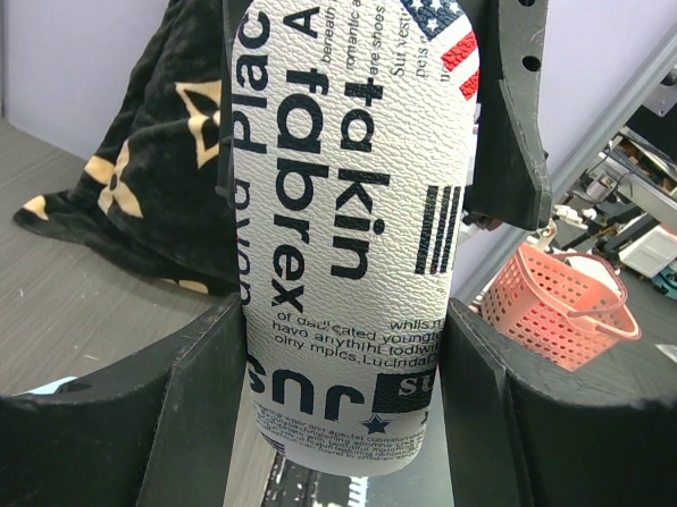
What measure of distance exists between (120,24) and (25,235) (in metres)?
0.388

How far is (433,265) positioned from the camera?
11.9 centimetres

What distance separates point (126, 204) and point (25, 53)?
428mm

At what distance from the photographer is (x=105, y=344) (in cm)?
59.3

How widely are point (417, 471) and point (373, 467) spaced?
0.564 metres

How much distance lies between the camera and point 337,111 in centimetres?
10.6

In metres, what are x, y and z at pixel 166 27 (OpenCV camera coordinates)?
(-0.238, -0.313, 0.616)

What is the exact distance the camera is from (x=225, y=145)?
7.88 inches

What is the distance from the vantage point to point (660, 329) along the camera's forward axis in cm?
364.2

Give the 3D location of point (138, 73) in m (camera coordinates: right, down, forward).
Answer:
(-0.291, -0.262, 0.646)

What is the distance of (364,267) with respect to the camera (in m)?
0.119

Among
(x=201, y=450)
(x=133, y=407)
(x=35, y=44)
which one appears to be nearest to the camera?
(x=133, y=407)

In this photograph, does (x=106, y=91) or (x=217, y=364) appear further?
(x=106, y=91)

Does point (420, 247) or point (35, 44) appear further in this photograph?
point (35, 44)

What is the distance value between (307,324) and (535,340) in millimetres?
913

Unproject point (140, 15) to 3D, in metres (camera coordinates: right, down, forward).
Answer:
(-0.333, -0.401, 0.747)

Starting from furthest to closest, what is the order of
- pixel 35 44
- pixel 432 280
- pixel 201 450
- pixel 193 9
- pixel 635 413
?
pixel 35 44 → pixel 193 9 → pixel 432 280 → pixel 201 450 → pixel 635 413

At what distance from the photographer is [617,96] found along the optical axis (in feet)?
2.263

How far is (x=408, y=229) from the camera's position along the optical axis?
114mm

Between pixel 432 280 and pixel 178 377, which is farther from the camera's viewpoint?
pixel 432 280

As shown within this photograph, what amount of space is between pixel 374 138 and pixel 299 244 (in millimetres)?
34

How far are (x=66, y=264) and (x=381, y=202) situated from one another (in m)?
0.687

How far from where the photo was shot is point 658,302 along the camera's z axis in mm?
4119
